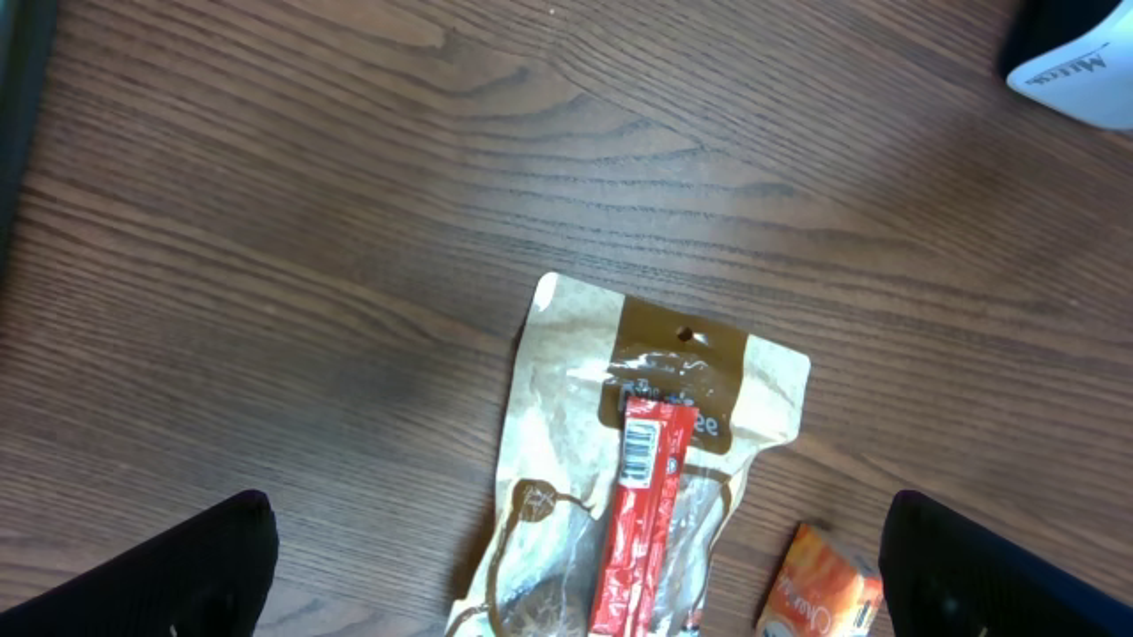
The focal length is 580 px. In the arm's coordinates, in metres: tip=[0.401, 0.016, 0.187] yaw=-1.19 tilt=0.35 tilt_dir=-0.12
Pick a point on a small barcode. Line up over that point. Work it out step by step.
Small barcode: at (639, 443)
Going straight down, the gripper lands at: (500, 330)
Offset right in the picture ~ 0.061 m
Offset up in the picture ~ -0.048 m
Picture right, in the arm's axes = (cos(yaw), sin(yaw)) = (cos(-1.19), sin(-1.19)) = (0.372, -0.928)
Picture up, in the arm's axes = (-sin(yaw), cos(yaw)) = (0.928, 0.372)
Move = offset right * picture right + offset up * picture up = 0.061 * (0.372, -0.928) + (-0.048) * (0.928, 0.372) = (-0.022, -0.074) m
Target = tip + move = (0.401, 0.016) + (-0.022, -0.074) = (0.379, -0.058) m
Length of the move = sqrt((-0.022)**2 + (-0.074)**2) = 0.077 m
Lined up before moving (within 0.02 m)? 0.077 >= 0.02, so no
